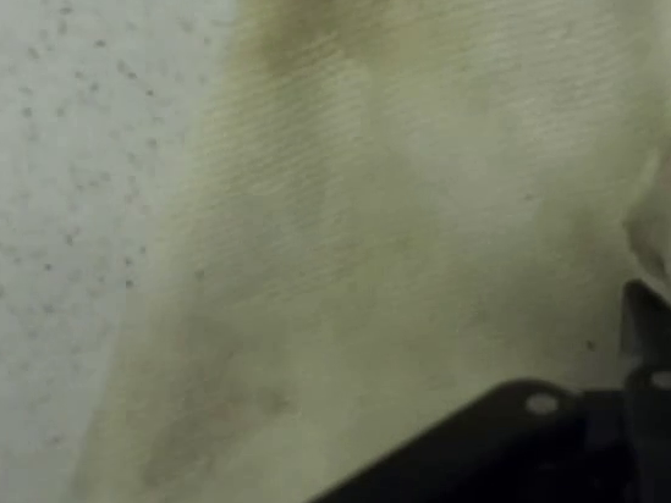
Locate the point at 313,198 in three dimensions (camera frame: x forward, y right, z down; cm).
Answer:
(17.1, -0.4, -1.0)

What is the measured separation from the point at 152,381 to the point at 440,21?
9.4cm

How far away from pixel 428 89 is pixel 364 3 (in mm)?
19

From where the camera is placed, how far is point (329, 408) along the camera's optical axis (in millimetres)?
183

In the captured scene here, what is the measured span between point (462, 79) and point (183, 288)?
0.227ft

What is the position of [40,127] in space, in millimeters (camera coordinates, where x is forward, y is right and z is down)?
(201, -60, -26)

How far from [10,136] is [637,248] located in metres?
0.132

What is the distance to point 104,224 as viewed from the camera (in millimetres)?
206

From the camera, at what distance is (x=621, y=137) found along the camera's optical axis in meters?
0.155

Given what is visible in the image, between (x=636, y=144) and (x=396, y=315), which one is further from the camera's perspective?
(x=396, y=315)

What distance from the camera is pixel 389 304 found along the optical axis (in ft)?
0.576

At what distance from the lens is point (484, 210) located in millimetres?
166

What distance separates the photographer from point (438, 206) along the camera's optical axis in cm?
16.8

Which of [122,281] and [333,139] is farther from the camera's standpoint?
[122,281]

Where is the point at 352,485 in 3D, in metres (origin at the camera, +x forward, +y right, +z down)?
(0.106, 0.002, 0.027)

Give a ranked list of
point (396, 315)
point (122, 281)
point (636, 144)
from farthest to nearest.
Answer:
1. point (122, 281)
2. point (396, 315)
3. point (636, 144)

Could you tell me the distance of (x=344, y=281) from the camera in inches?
6.92

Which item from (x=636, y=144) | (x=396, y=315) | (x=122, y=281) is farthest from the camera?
(x=122, y=281)

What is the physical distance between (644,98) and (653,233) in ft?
0.081

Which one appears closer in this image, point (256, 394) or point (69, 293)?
point (256, 394)

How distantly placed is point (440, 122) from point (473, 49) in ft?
0.048

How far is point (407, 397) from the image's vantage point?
0.180 m

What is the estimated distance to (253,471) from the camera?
190 millimetres
